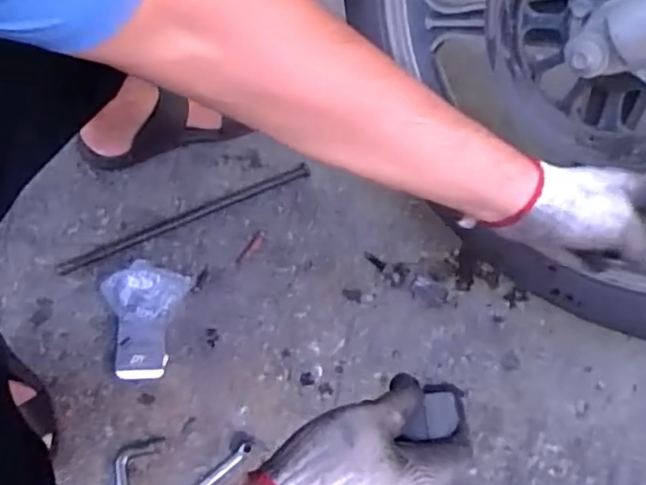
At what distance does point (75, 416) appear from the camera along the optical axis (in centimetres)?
74.1

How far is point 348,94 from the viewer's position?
1.166 ft

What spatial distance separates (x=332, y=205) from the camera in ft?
2.67

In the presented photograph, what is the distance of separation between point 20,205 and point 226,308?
1.044ft

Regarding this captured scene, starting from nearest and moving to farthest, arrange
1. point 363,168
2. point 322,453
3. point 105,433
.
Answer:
point 322,453, point 363,168, point 105,433

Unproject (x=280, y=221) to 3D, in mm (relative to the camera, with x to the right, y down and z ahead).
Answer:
(-56, -27, 814)

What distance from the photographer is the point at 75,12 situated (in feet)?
0.88

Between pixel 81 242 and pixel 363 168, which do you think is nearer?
pixel 363 168

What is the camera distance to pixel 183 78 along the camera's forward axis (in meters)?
0.33

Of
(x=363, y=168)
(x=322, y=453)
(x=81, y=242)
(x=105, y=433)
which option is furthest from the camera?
(x=81, y=242)

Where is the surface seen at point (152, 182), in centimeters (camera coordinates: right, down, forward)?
(-23.0, -8.1, 83.4)

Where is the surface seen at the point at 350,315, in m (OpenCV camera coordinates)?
(0.035, 0.092, 0.779)

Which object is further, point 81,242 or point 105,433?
point 81,242

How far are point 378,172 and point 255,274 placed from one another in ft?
1.38

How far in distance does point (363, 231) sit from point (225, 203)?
18.6 centimetres

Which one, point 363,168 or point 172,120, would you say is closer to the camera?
point 363,168

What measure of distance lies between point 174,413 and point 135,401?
51 millimetres

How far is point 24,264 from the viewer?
80.3cm

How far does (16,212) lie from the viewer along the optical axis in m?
0.83

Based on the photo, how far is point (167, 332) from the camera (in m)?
0.77

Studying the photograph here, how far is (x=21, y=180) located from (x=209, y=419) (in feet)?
1.15

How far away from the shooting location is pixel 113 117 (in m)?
0.73

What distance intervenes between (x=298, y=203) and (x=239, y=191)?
8.0cm
